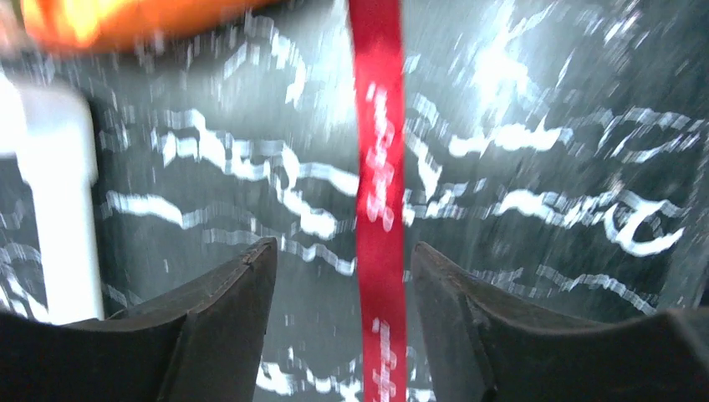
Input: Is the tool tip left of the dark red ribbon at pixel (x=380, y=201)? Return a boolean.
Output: true
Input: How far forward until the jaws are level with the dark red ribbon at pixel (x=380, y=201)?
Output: 4.4 centimeters
